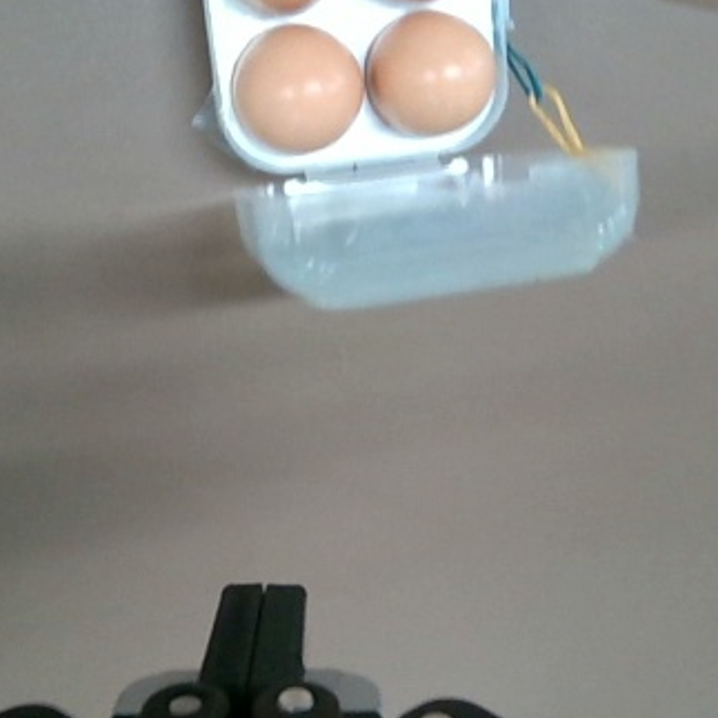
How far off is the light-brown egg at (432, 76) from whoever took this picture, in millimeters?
about 272 millimeters
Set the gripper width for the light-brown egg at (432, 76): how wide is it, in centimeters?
about 4.2 centimeters
